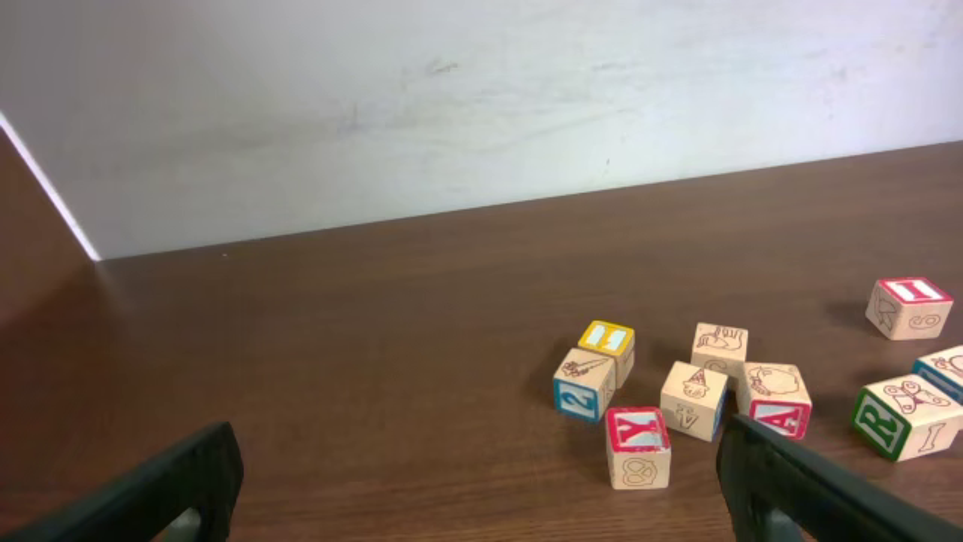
[request] Quick check: fingertips to the picture block located at (908, 310), along the approach axis, how far?
Options: 20.1 centimetres | 28.6 centimetres | 40.8 centimetres | 14.1 centimetres
[reply] 20.1 centimetres
[request] Do I correct left or right to get aligned with the picture block located at (908, 310)?
Options: left | right
[reply] right
